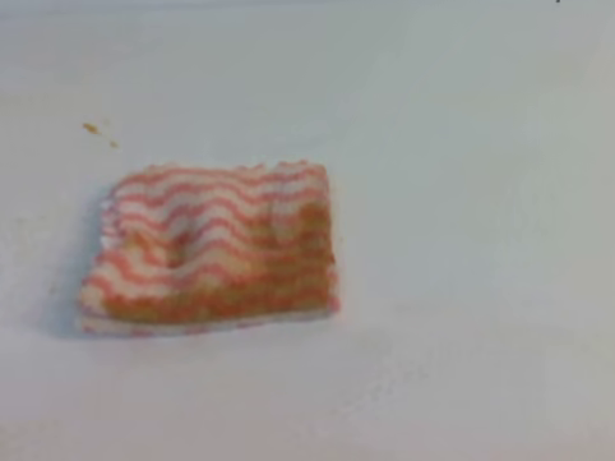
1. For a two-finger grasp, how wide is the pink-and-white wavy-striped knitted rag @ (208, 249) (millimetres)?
~102 millimetres.
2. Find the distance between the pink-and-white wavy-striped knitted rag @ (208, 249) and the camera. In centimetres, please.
~34.8 centimetres.
